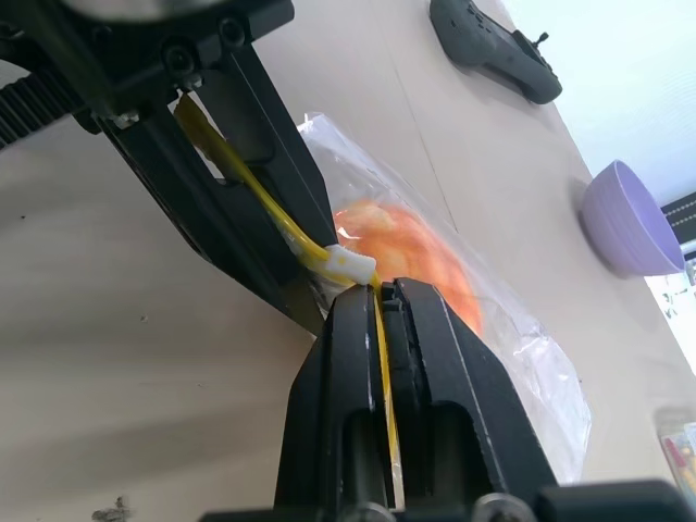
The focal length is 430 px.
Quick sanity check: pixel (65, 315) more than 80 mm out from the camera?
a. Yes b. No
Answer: a. Yes
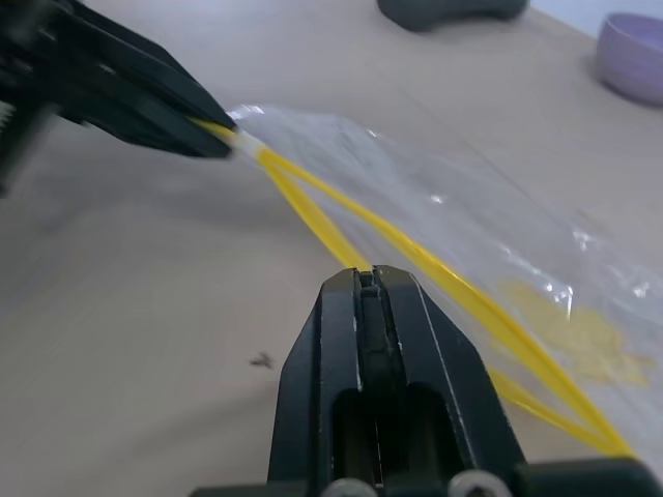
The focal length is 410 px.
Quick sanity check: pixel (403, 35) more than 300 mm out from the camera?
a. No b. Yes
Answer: b. Yes
